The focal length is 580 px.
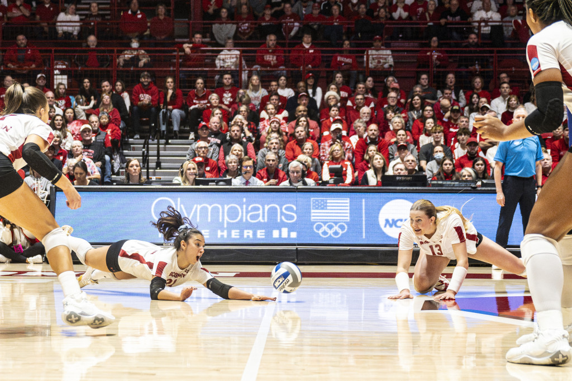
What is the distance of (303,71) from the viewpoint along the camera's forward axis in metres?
15.2

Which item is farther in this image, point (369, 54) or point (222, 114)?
point (369, 54)

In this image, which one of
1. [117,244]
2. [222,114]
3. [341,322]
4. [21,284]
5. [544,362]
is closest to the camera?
[544,362]

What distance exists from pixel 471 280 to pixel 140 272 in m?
3.99

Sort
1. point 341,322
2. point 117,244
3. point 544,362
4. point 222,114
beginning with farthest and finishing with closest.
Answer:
point 222,114 → point 117,244 → point 341,322 → point 544,362

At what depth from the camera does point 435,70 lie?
607 inches

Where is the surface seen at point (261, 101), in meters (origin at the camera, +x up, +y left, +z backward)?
(2.18, 0.61, -14.23)

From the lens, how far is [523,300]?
549 centimetres

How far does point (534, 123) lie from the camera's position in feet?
10.3

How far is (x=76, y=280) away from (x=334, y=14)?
1432cm

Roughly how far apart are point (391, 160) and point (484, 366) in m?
8.65

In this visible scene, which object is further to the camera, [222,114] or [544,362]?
[222,114]

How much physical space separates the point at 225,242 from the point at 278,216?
2.98 ft

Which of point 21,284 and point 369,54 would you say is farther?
point 369,54

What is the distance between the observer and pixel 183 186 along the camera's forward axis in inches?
356

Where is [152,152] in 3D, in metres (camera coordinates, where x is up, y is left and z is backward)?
(0.90, 3.21, -13.99)

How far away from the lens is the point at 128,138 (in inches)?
562

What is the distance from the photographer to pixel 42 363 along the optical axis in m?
3.08

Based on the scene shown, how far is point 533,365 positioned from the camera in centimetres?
309

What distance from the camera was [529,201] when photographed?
811cm

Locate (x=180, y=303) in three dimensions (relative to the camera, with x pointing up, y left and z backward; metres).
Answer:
(-1.03, 0.97, -5.35)

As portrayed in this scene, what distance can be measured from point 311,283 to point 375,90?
9.59m

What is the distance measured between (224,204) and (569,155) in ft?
20.7
